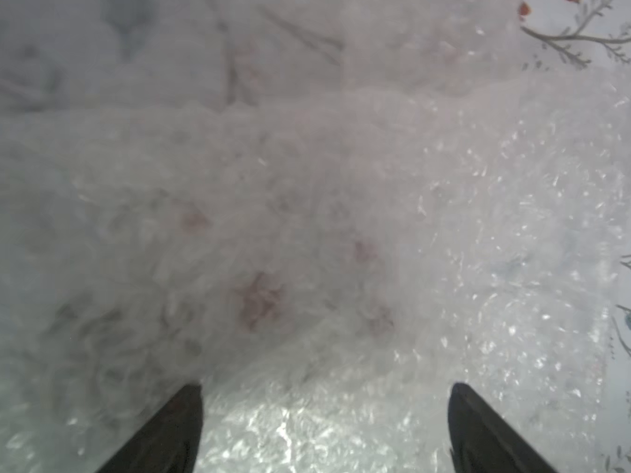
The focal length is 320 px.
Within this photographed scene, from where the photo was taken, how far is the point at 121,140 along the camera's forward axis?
85mm

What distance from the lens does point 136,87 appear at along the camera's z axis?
8.4 cm

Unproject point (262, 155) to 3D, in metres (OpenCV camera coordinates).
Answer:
(-0.015, -0.023, 0.094)

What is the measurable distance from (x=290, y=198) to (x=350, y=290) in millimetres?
34

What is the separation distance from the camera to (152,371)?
0.091m

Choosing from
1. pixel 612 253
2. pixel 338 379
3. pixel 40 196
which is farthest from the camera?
pixel 612 253

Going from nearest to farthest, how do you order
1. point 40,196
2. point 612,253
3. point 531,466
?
point 531,466 < point 40,196 < point 612,253

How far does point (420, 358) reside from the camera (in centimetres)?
11.2

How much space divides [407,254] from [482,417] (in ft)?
0.159

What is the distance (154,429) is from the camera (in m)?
0.080

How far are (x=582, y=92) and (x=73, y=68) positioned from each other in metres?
0.176

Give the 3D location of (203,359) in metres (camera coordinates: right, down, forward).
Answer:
(-0.032, 0.033, 0.094)

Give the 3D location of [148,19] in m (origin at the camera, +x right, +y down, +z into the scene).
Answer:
(-0.043, -0.053, 0.083)

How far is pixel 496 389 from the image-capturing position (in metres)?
0.123

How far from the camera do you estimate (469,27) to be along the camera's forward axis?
0.105m

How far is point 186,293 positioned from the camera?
0.302ft

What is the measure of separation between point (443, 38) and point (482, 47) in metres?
0.017

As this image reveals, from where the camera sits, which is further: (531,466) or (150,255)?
(150,255)

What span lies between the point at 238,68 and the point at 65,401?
0.095 m

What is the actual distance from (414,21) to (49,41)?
102 mm

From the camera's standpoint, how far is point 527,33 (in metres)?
0.111

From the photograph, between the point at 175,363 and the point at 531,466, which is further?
the point at 175,363
